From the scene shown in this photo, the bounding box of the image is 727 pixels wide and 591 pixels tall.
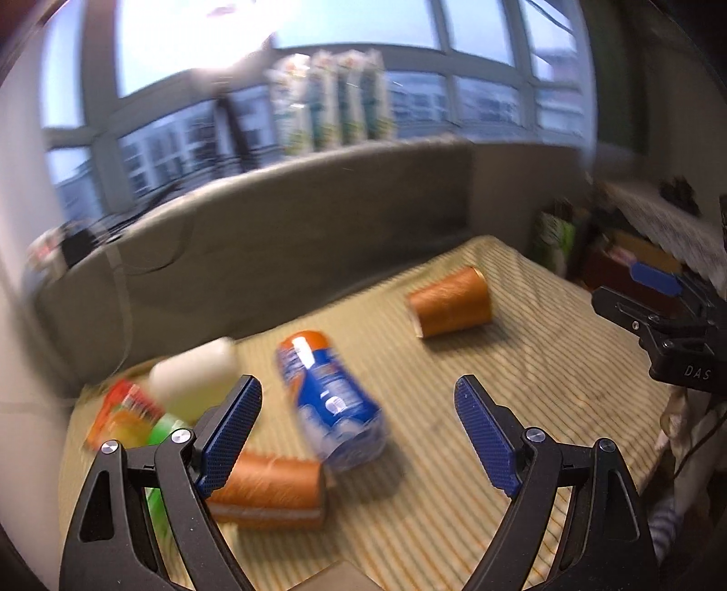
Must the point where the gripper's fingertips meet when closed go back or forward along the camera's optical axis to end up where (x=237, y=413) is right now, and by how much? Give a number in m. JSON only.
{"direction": "back", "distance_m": 0.044}

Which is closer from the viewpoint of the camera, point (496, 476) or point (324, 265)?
point (496, 476)

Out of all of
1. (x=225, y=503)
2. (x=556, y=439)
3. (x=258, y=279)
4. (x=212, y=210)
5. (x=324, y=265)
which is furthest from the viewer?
(x=324, y=265)

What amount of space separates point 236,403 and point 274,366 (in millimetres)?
237

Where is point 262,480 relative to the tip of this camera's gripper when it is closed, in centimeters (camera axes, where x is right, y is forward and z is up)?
(-6.4, 2.1, -8.4)

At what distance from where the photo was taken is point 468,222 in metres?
0.527

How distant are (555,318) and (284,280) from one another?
385 millimetres

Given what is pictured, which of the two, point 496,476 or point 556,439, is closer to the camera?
point 496,476

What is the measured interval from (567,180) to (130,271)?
3.492 feet

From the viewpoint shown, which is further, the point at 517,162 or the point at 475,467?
the point at 517,162

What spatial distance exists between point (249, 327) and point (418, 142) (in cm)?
40.5

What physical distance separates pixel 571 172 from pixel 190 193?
986 mm

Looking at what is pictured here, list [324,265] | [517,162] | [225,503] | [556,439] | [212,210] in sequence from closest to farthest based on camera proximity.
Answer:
1. [225,503]
2. [556,439]
3. [212,210]
4. [324,265]
5. [517,162]

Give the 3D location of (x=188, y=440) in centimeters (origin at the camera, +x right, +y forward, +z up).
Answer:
(-5.1, 6.5, -4.1)

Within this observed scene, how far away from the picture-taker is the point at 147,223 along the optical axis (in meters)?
0.285

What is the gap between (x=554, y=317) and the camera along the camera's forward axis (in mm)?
300

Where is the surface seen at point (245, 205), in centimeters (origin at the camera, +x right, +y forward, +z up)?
(-15.0, 33.3, 12.8)

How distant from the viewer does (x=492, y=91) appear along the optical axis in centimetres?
118.2

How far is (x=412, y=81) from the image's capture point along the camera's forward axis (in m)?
1.041

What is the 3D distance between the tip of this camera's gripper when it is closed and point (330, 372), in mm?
98

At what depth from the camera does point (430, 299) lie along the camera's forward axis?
0.289 metres

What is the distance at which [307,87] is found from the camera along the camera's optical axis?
41.7 cm

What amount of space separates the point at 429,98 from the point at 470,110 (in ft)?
0.914

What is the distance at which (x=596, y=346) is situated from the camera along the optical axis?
0.241m

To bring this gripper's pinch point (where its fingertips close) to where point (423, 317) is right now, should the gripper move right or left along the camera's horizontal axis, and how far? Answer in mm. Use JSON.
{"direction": "right", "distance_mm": 68}

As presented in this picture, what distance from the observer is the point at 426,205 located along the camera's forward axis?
45.9cm

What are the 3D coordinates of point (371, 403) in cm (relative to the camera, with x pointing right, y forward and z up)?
(1.0, 20.2, -7.6)
